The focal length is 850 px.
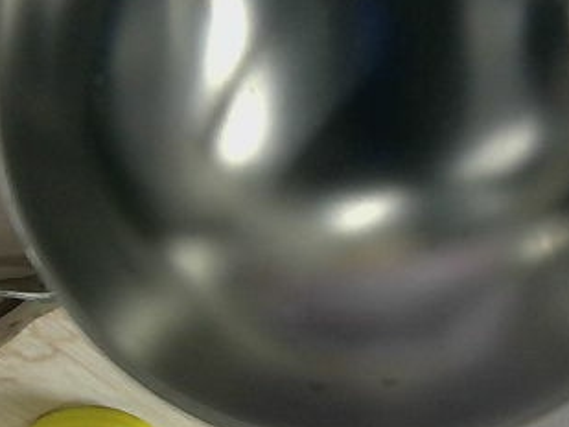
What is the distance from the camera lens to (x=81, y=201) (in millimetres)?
109

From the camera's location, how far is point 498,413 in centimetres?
11.5

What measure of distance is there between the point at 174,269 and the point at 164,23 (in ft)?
0.101

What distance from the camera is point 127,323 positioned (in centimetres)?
11.2

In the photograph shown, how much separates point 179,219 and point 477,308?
41 millimetres

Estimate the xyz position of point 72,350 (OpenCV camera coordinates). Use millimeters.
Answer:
(-78, 51, 311)

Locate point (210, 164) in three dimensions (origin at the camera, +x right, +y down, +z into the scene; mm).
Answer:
(-9, -6, 107)

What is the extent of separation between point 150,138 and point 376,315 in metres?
0.037

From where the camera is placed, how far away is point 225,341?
0.112 meters

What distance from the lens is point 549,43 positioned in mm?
107

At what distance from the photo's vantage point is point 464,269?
0.364ft

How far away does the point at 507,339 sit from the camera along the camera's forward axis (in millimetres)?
113

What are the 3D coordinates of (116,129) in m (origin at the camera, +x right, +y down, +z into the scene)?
(-0.021, -0.011, 0.109)

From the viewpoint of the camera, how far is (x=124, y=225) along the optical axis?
0.359ft

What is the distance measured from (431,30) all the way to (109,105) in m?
0.041

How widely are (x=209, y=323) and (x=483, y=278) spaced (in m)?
0.037

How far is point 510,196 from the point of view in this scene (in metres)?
0.110

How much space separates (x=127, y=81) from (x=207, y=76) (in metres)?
0.010
